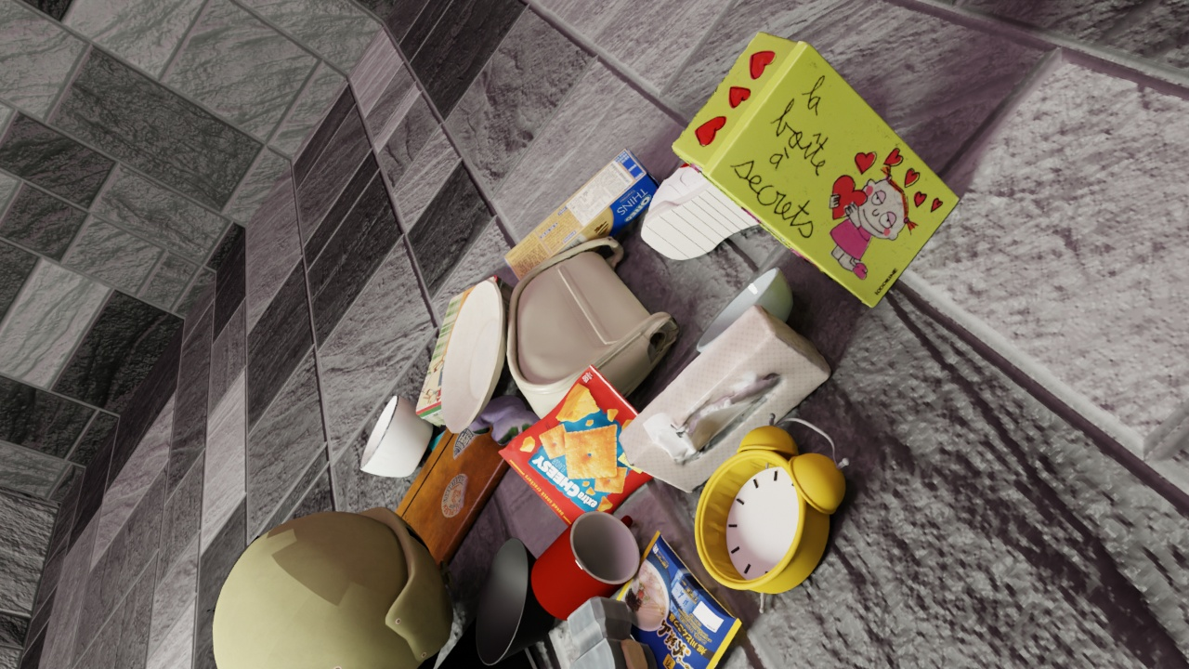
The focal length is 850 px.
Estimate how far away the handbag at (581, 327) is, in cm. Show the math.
Endpoints: (535, 413), (670, 314)
Actual size ≈ 19.2 cm
Size in the image = √((670 − 535)² + (413 − 314)²) = 167 px
Distance from the camera = focal length × actual size ÷ size in the image = 850 × 19.2 ÷ 167 = 97.7 cm
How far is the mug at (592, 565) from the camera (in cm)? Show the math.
Endpoints: (626, 525), (543, 609)
Actual size ≈ 11.3 cm
Size in the image = √((626 − 543)² + (609 − 525)²) = 118 px
Distance from the camera = focal length × actual size ÷ size in the image = 850 × 11.3 ÷ 118 = 81.4 cm
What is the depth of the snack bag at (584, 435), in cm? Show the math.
Endpoints: (540, 498), (634, 409)
Actual size ≈ 13.1 cm
Size in the image = √((634 − 540)² + (498 − 409)²) = 129 px
Distance from the camera = focal length × actual size ÷ size in the image = 850 × 13.1 ÷ 129 = 86.3 cm
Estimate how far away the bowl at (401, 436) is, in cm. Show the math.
Endpoints: (408, 400), (371, 474)
Actual size ≈ 11.6 cm
Size in the image = √((408 − 371)² + (474 − 400)²) = 83 px
Distance from the camera = focal length × actual size ÷ size in the image = 850 × 11.6 ÷ 83 = 118.8 cm
